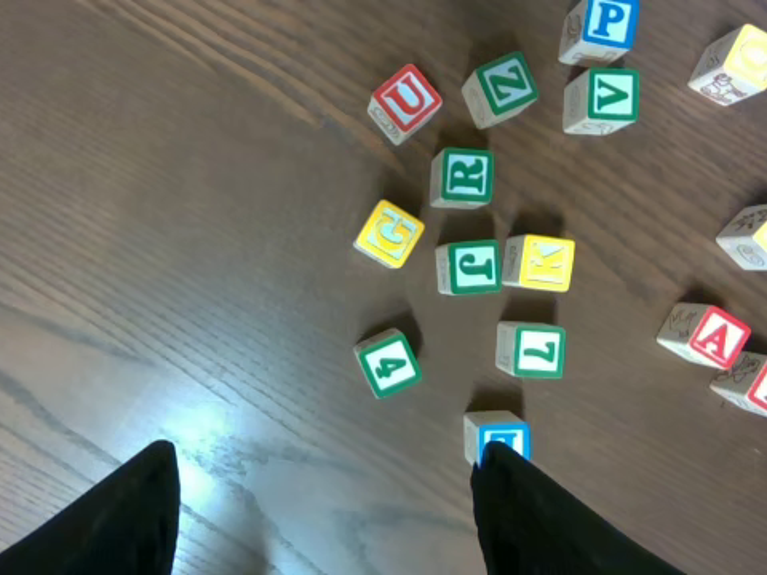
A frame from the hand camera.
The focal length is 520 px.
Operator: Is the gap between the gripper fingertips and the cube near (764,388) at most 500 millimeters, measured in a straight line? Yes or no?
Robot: Yes
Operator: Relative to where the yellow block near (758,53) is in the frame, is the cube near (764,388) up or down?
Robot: down
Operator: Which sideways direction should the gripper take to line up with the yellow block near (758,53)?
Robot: right
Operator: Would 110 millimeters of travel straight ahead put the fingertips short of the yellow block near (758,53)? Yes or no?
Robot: Yes
